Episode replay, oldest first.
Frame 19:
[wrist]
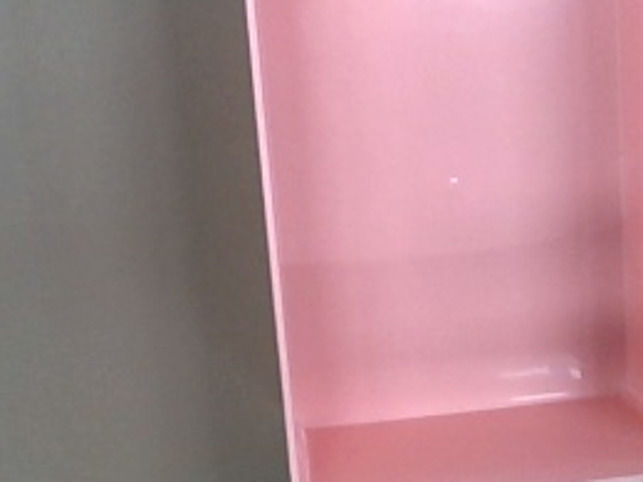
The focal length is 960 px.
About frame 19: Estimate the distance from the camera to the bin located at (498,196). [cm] 60.7 cm.
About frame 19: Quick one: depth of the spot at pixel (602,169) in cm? 61.2 cm.
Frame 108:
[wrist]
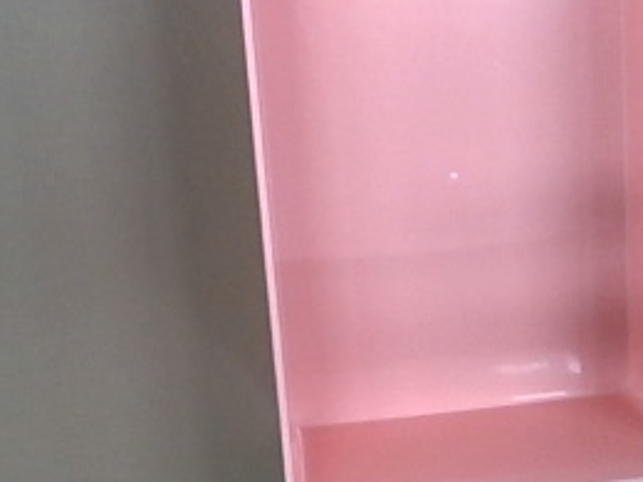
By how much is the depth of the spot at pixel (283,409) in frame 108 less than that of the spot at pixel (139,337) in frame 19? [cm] 9.5 cm.
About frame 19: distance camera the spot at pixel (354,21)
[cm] 57.5 cm.
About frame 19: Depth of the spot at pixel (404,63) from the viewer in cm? 58.3 cm.
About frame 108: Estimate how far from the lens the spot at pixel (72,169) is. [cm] 56.0 cm.
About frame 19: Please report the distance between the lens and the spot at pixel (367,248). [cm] 60.3 cm.
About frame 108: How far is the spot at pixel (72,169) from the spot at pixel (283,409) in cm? 19.1 cm.
